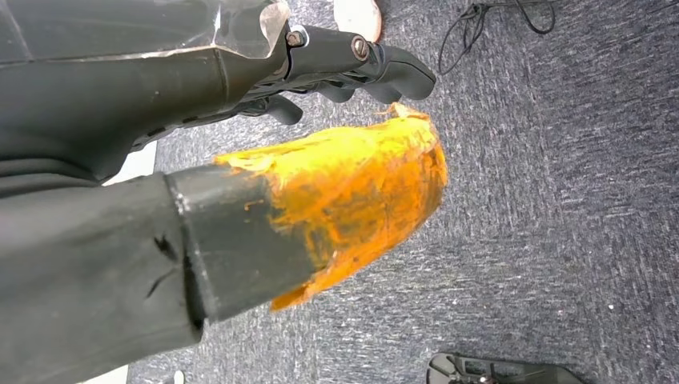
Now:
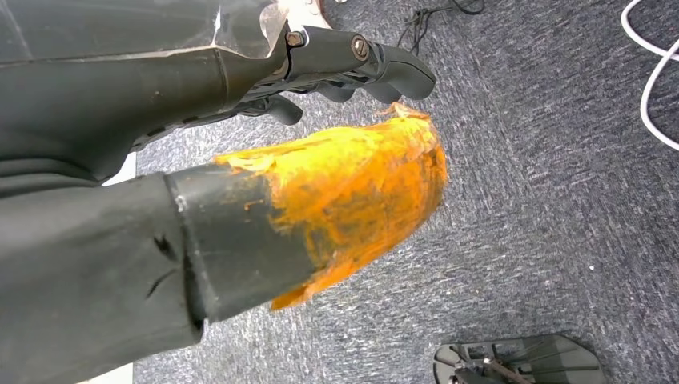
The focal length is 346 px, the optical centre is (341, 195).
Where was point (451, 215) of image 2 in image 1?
[472, 225]
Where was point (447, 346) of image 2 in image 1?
[445, 355]
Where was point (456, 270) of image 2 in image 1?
[466, 281]
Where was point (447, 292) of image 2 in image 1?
[454, 302]
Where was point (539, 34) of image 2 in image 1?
[603, 48]
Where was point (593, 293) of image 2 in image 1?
[607, 332]
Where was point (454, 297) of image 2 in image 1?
[460, 308]
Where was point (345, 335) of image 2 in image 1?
[343, 323]
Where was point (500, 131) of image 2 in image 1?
[540, 147]
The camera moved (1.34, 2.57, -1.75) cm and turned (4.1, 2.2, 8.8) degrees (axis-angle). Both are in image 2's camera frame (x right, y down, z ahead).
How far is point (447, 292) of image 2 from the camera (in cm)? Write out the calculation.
Match in image 1: (454, 302)
Lens distortion: small
Corrected for the turn = (454, 302) rotated by (-4.1, -2.2, -8.8) degrees = (459, 310)
Parallax in y = 310 - 292 = 18 px
Pixels from centre = 310 - 195 = 115 px
Depth = (focal length * move down - pixels from centre * move ahead) / parallax = (346 * 2.57 - 115 * (-1.75)) / 18 = (889.22 - (-201.25)) / 18 = 1090.47 / 18 = 60.6 cm
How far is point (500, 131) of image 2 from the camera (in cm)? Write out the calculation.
Match in image 1: (540, 147)
Lens distortion: small
Corrected for the turn = (540, 147) rotated by (-4.1, -2.2, -8.8) degrees = (513, 145)
Parallax in y = 145 - 131 = 14 px
Pixels from centre = 145 - 195 = -50 px
Depth = (focal length * move down - pixels from centre * move ahead) / parallax = (346 * 2.57 - (-50) * (-1.75)) / 14 = (889.22 - 87.5) / 14 = 801.72 / 14 = 57.3 cm
